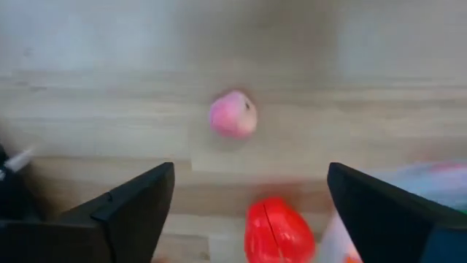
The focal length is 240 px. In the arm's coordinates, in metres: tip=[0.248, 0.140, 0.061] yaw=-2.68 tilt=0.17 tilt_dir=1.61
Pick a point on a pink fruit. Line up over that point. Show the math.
Pink fruit: at (232, 113)
Spot straight below the gripper: (256, 115)
Gap right in the picture ≈ -0.016 m
Gap up in the picture ≈ 0.006 m
Picture right, in the arm's axes = (cos(yaw), sin(yaw)) = (cos(-2.68), sin(-2.68)) = (-0.895, -0.445)
Picture up, in the arm's axes = (-sin(yaw), cos(yaw)) = (0.445, -0.895)
Move = gap right × picture right + gap up × picture up = -0.016 × (-0.895, -0.445) + 0.006 × (0.445, -0.895) = (0.017, 0.002) m
Target = tip + move = (0.248, 0.140) + (0.017, 0.002) = (0.265, 0.142) m
Length of the move = √(0.017² + 0.002²) = 0.017 m
Already lined up (within 0.02 m)? 0.017 < 0.02, so yes
